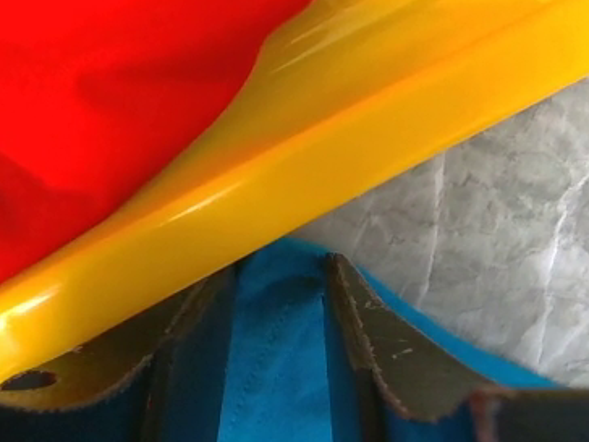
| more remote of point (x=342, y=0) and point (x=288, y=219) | point (x=342, y=0) |
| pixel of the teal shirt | (x=272, y=415) |
